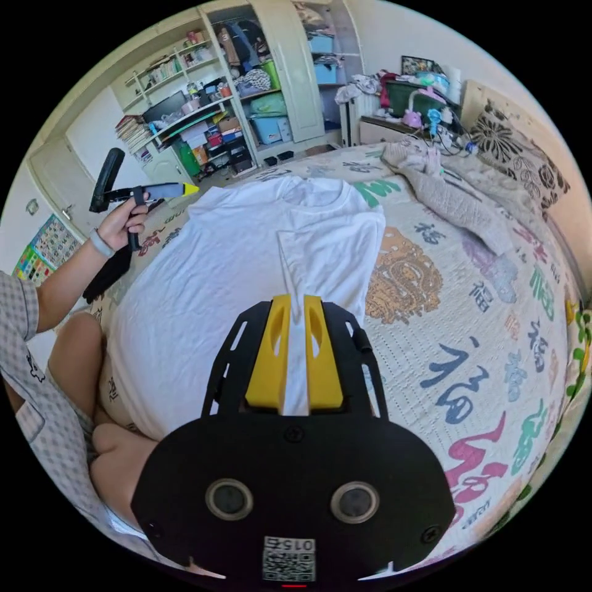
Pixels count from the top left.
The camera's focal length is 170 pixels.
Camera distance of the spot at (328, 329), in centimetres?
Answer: 8.9 centimetres, roughly.
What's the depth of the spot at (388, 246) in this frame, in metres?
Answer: I'd say 0.282 metres.
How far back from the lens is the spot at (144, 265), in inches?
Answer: 16.0 inches from the camera.
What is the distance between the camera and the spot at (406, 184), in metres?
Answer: That's 0.358 metres.
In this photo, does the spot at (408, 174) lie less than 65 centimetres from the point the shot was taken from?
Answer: Yes.
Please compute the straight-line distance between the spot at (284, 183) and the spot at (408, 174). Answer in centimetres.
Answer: About 34.9 centimetres, straight-line.
